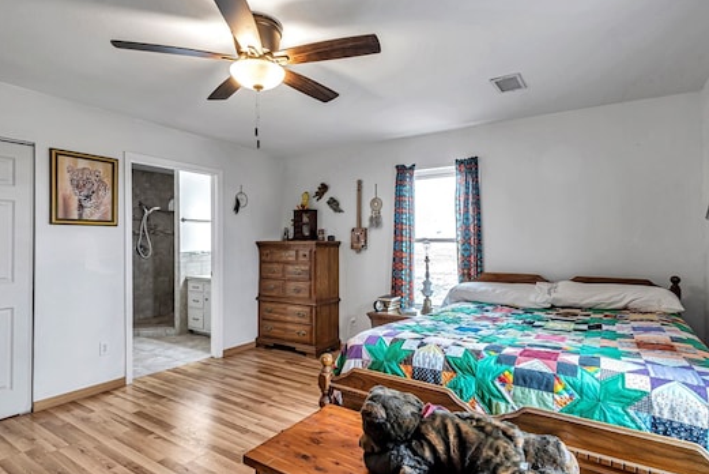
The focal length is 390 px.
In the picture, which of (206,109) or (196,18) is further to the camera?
(206,109)

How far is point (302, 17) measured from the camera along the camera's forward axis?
6.69ft

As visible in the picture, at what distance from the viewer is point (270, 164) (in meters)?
5.27

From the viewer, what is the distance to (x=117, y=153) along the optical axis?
3.65 meters

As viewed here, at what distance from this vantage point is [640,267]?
324cm

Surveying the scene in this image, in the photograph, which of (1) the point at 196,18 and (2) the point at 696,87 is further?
(2) the point at 696,87

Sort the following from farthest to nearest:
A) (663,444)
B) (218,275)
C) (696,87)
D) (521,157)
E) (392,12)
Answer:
(218,275), (521,157), (696,87), (392,12), (663,444)

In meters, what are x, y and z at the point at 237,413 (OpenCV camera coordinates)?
(-0.90, 1.36, 3.04)

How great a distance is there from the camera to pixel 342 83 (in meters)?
2.93

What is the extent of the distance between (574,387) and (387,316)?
2.44m

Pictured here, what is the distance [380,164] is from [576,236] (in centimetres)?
220

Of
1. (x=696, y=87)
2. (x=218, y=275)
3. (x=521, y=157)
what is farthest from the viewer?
(x=218, y=275)

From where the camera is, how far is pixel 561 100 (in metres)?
3.24

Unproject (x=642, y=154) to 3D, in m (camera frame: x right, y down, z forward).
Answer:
(2.42, -0.69, 3.24)

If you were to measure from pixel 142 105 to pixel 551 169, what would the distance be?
3.71 m

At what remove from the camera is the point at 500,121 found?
3.84 metres

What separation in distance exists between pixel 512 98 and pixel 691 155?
4.85 ft

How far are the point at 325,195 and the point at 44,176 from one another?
283 centimetres

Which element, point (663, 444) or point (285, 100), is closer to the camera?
point (663, 444)

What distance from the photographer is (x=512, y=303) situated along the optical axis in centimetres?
321

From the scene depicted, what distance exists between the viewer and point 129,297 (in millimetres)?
3737

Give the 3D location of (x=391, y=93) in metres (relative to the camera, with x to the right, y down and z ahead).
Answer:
(0.29, -1.14, 3.09)

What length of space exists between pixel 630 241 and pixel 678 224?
349 millimetres
